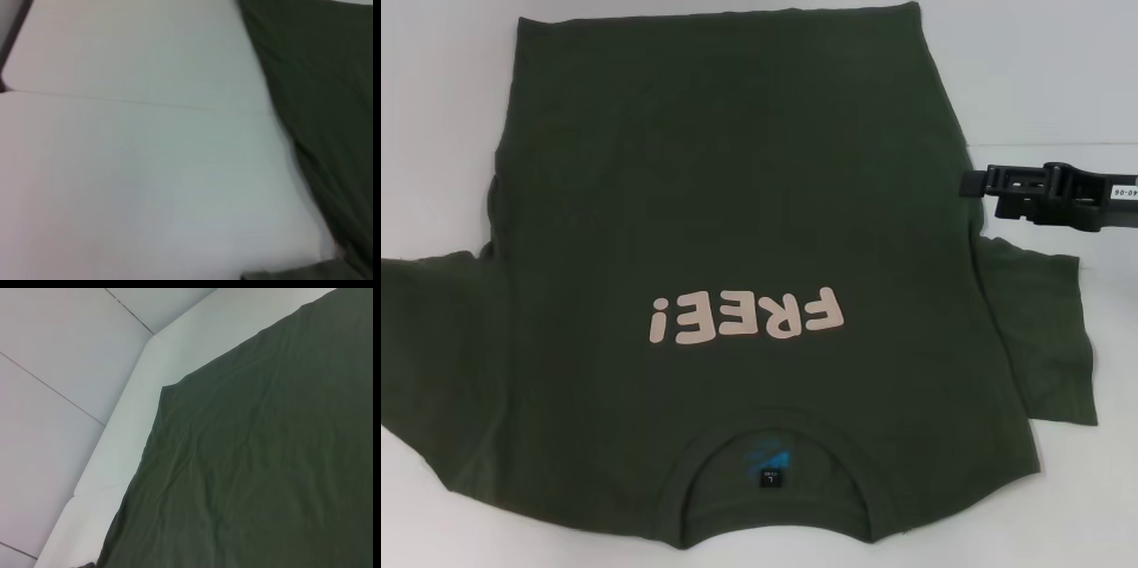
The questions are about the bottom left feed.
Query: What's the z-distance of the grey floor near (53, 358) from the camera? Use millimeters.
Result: 949 mm
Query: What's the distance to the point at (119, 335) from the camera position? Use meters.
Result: 1.107 m
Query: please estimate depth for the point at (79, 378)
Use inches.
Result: 38.9 in
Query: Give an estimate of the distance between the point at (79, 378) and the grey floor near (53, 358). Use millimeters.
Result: 83 mm
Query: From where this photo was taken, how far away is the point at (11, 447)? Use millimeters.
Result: 832 mm
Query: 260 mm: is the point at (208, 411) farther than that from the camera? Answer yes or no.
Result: yes
